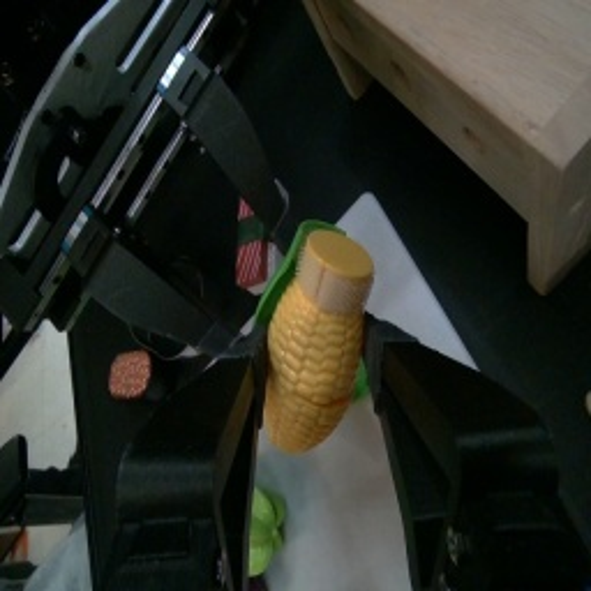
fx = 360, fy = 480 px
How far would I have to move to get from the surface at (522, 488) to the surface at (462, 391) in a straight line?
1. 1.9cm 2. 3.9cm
1
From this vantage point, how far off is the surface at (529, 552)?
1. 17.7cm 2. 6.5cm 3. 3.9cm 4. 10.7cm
2
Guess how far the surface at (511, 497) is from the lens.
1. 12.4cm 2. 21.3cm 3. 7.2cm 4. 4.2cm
3
